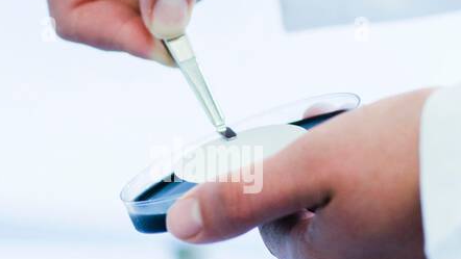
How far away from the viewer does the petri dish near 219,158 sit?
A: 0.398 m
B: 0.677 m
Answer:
B: 0.677 m
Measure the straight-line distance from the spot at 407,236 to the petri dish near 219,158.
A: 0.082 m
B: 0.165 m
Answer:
A: 0.082 m
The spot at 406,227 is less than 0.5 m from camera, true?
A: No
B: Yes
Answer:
A: No
